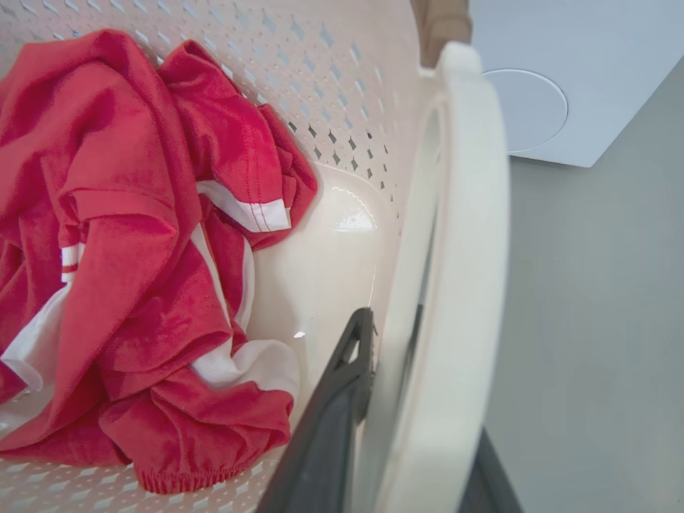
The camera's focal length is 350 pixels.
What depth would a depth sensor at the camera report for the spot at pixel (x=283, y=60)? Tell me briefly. Roughly 13.0 centimeters from the viewpoint.
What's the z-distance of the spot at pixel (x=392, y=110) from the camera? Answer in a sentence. Its depth is about 11.6 centimeters.
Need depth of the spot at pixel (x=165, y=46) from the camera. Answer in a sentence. Its depth is about 14.1 centimeters.
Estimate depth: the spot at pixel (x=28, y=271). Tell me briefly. 15.0 centimeters, roughly.
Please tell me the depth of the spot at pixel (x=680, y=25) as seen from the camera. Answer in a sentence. It's about 12.8 centimeters away.
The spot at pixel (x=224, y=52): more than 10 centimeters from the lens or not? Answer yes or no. yes
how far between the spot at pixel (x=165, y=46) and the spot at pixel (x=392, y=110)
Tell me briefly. Somewhere around 9.5 centimeters.
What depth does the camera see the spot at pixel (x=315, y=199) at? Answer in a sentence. It's about 16.6 centimeters away.
